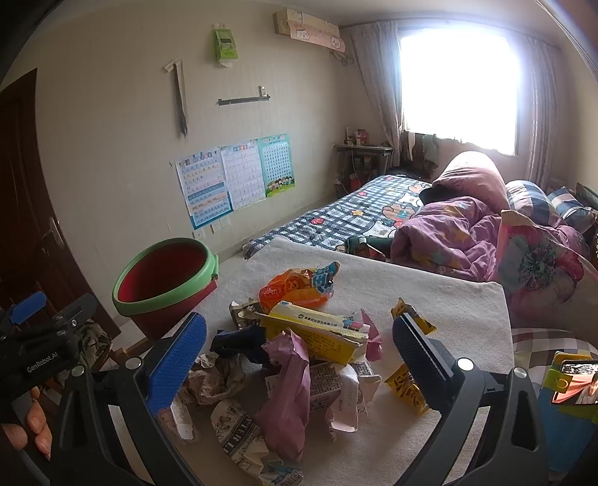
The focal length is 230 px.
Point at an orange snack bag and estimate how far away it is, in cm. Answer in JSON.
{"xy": [306, 287], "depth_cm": 34.4}
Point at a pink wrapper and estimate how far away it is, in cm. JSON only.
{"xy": [283, 417], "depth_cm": 15.7}
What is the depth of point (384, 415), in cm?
19.9
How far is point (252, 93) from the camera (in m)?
1.604
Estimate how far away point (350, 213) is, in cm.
142.8
